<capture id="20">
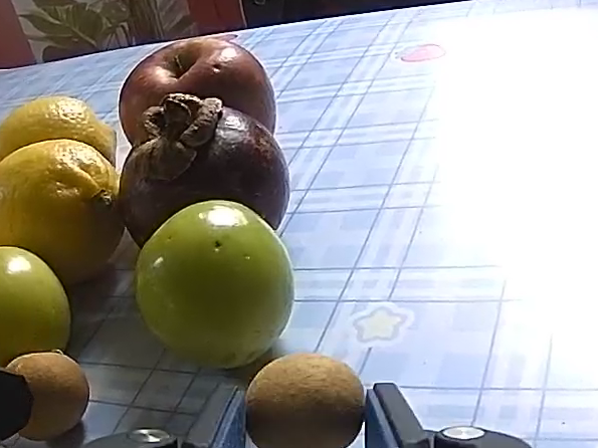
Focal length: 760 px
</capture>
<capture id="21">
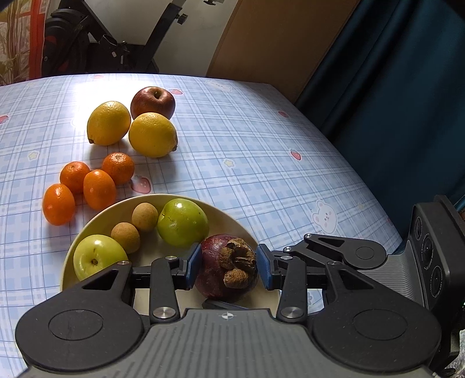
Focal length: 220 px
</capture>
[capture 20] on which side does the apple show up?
left
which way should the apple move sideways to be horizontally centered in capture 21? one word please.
right
